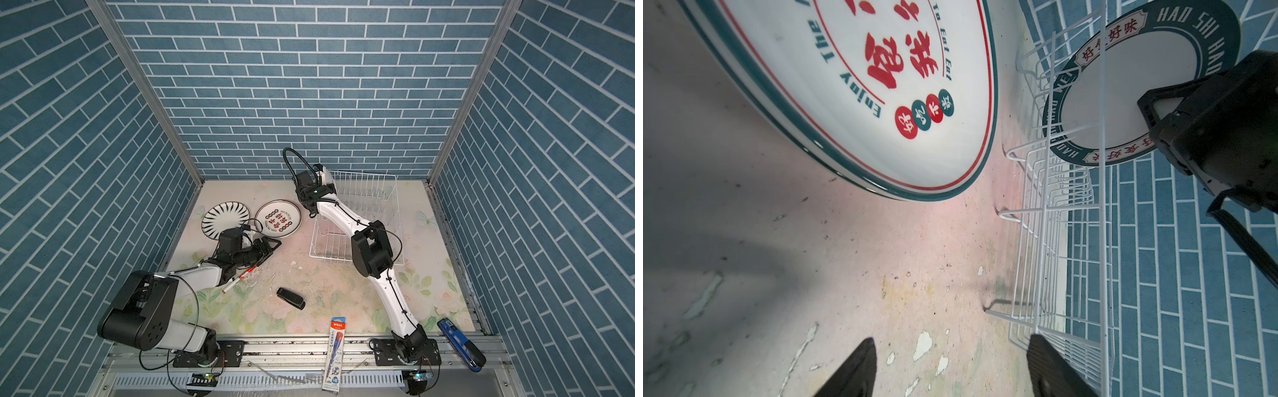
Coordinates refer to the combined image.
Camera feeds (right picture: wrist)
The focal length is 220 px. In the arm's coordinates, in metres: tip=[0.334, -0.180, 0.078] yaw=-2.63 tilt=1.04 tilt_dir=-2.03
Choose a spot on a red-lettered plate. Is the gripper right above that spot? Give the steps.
Red-lettered plate: at (856, 86)
Going straight down, the gripper lands at: (856, 312)
Gap right in the picture ≈ -0.015 m
Gap up in the picture ≈ 0.114 m
Picture right, in the arm's axes = (cos(yaw), sin(yaw)) = (cos(-2.63), sin(-2.63)) = (-0.872, -0.490)
Picture up, in the arm's axes = (-sin(yaw), cos(yaw)) = (0.490, -0.872)
Move = gap right · picture right + gap up · picture up = -0.015 · (-0.872, -0.490) + 0.114 · (0.490, -0.872) = (0.069, -0.092) m
New position = tip + move = (0.334, -0.180) + (0.069, -0.092) = (0.403, -0.272) m
Length of the move = √(0.069² + (-0.092)²) = 0.115 m
Lined up (within 0.02 m)? 0.115 ≥ 0.02, so no
